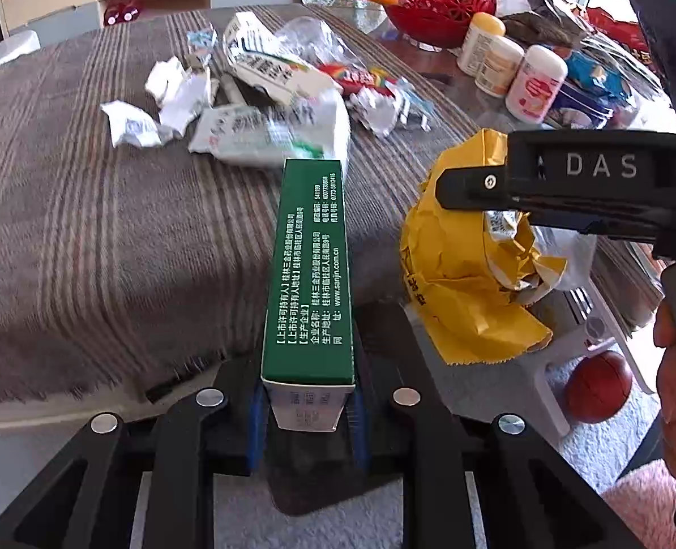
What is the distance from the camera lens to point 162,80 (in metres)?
0.239

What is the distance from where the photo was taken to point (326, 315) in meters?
0.101

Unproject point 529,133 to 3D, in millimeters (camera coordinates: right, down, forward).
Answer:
(55, -38, 82)

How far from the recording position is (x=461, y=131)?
1.085 ft

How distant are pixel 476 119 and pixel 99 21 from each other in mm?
1573

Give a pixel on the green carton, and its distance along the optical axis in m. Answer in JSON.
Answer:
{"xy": [311, 270], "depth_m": 0.109}

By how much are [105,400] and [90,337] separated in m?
0.317

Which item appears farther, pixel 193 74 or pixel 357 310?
pixel 357 310

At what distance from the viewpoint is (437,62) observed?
45.8 cm

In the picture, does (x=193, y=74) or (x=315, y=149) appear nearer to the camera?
(x=315, y=149)

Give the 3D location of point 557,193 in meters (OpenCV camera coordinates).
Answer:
(0.060, -0.020, 0.080)

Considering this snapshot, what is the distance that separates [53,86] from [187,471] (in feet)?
1.532

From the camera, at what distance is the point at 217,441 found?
2.83 inches

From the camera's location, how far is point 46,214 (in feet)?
0.617

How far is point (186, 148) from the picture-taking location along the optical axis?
24.6cm

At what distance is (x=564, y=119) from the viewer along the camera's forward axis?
1.324ft

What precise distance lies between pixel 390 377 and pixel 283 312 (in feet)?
0.116

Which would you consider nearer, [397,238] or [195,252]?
[195,252]
